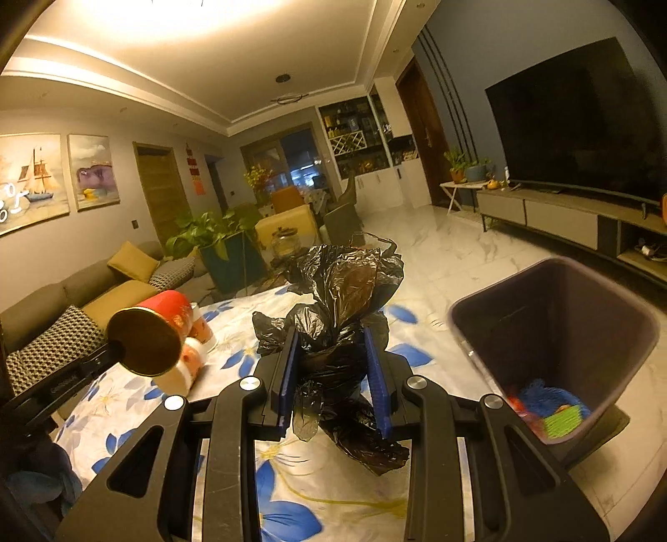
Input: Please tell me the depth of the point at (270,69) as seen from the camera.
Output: approx. 267 cm
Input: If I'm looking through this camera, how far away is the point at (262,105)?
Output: approx. 387 cm
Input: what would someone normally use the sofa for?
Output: It's for sitting or lounging on.
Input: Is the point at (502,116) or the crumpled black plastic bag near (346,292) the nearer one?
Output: the crumpled black plastic bag near (346,292)
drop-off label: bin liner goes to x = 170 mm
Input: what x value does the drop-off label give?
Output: 170 mm
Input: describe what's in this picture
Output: A gripper holds a crumpled black plastic bag over a table with a blue-flowered cloth, with an open bin on the right and a living room with a sofa, plants and a TV behind.
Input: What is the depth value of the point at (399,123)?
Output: approx. 385 cm
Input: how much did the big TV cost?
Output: I can't tell its price from the photo.
